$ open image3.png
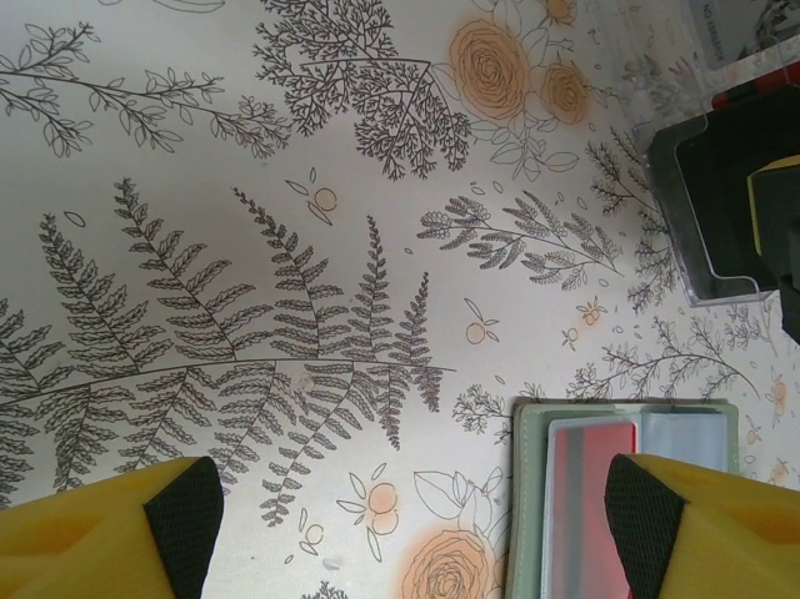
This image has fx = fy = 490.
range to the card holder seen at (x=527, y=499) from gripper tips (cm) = 11.1
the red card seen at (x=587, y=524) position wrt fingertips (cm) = right 7.3, down 9.6 and forward 6.8
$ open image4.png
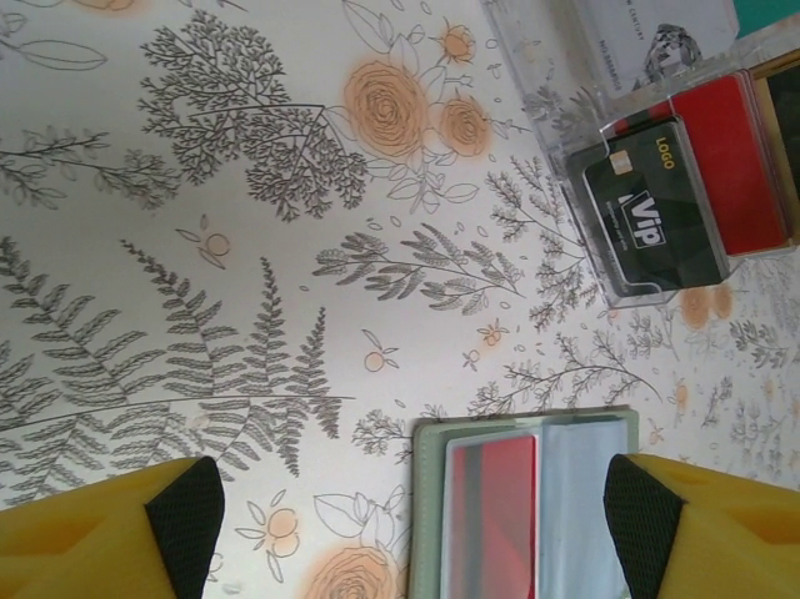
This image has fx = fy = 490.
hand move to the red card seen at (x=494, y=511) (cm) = right 3.8, down 10.7 and forward 8.3
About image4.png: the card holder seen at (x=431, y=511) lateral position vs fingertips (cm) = right 0.9
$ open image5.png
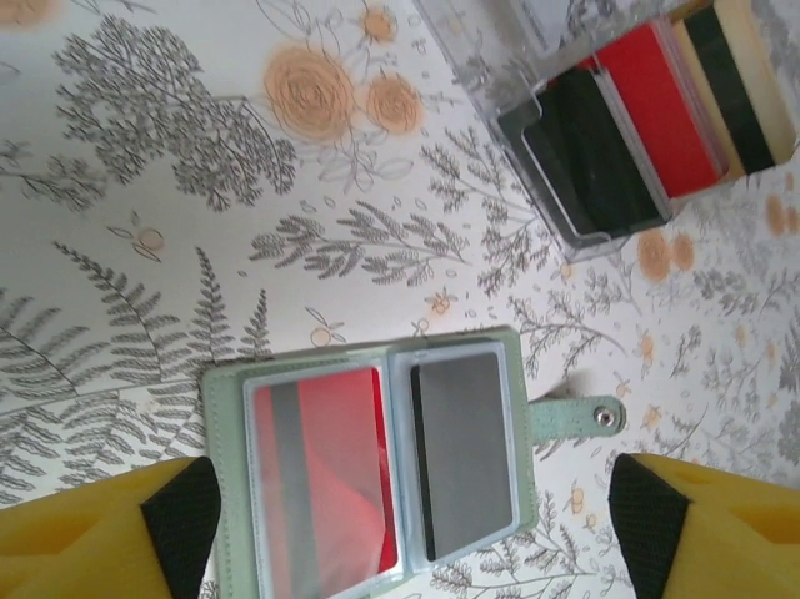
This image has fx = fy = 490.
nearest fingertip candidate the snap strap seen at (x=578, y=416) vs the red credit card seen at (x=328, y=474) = red credit card
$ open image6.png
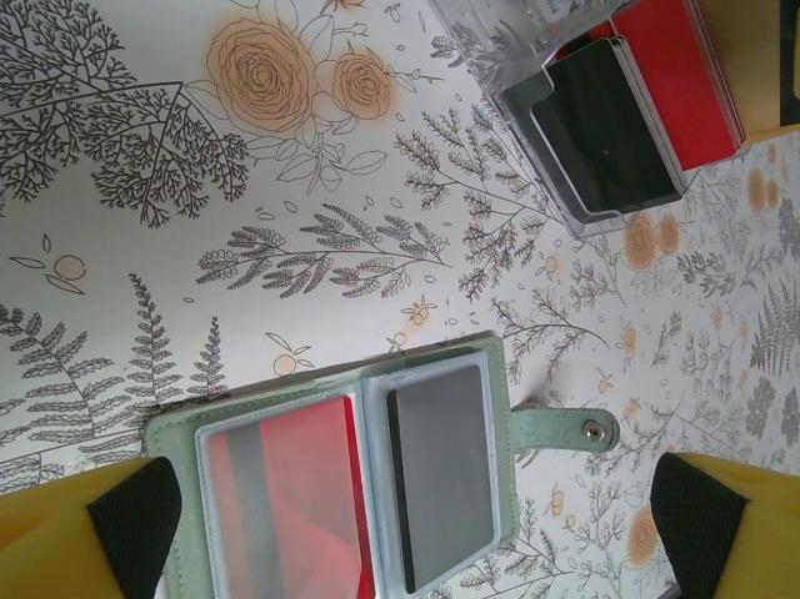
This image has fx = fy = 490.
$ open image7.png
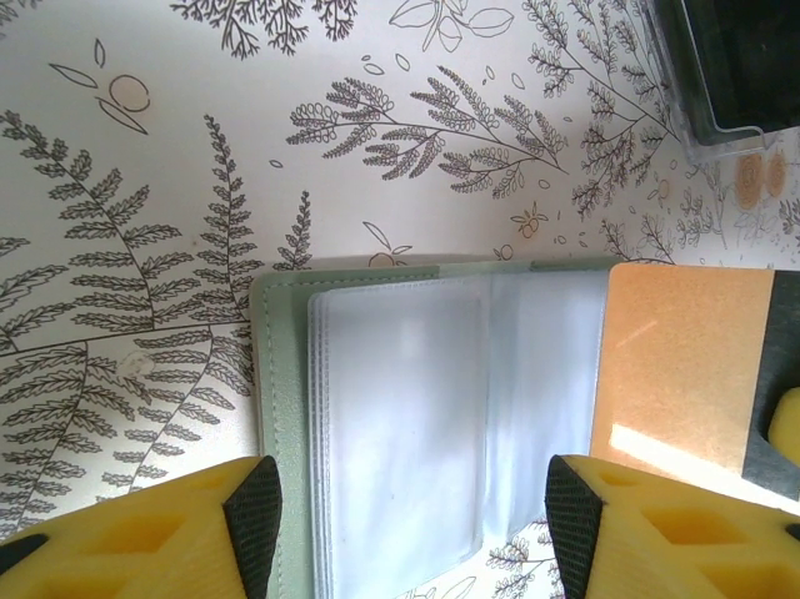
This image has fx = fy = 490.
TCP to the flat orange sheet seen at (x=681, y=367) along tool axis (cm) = 3.2
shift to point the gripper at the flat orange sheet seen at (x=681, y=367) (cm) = right 6.7 and up 0.4
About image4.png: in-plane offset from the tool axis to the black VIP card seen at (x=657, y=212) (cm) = right 12.5 and up 0.5
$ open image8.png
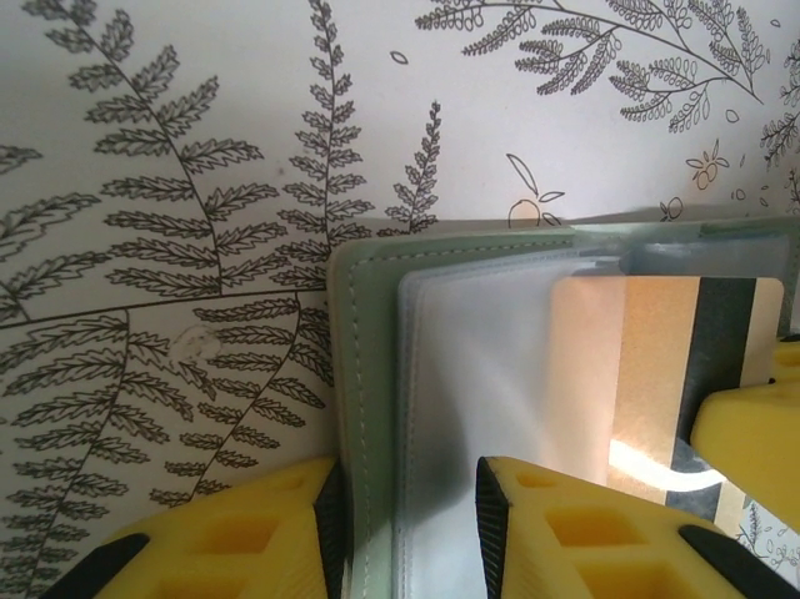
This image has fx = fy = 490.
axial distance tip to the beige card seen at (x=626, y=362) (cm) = 2.8
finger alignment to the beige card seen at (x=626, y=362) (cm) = right 5.1 and up 0.8
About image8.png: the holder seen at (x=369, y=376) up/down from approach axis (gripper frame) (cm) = up 2.1
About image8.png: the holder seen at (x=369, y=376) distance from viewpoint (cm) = 8.7
